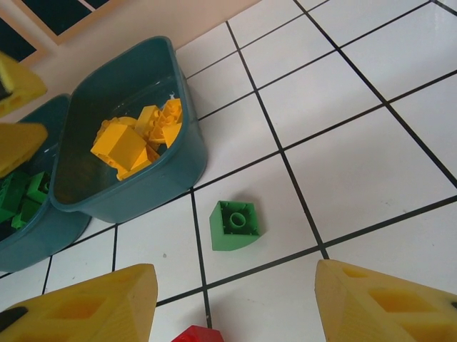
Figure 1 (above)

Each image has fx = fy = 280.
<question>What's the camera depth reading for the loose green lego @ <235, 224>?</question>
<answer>235 millimeters</answer>
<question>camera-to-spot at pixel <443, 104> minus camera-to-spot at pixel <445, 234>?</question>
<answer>46 millimeters</answer>
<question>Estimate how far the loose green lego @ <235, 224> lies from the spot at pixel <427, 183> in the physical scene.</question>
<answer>145 millimeters</answer>
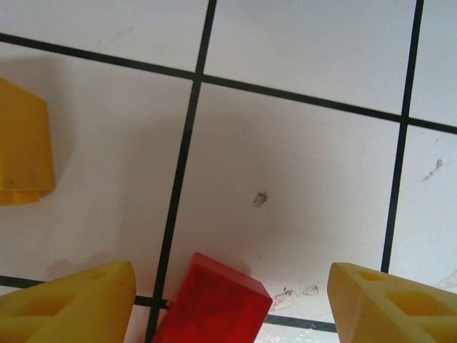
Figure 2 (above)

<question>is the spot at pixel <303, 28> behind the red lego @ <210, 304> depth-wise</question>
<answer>yes</answer>
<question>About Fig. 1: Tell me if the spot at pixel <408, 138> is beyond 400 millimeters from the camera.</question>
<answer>no</answer>
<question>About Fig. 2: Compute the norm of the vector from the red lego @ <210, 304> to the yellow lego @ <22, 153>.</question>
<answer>89 millimeters</answer>
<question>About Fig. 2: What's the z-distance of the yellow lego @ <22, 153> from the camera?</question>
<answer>103 millimeters</answer>
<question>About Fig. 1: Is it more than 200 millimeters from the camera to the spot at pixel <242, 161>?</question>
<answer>yes</answer>
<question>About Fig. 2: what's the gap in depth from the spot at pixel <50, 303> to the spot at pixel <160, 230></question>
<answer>50 millimeters</answer>
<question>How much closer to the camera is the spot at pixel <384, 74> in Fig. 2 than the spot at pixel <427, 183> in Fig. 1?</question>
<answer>65 millimeters</answer>
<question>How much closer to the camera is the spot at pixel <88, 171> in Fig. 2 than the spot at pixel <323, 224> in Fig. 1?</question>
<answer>96 millimeters</answer>
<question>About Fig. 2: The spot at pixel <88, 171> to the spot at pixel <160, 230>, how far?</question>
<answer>40 millimeters</answer>
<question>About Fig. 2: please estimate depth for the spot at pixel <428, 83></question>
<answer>136 millimeters</answer>
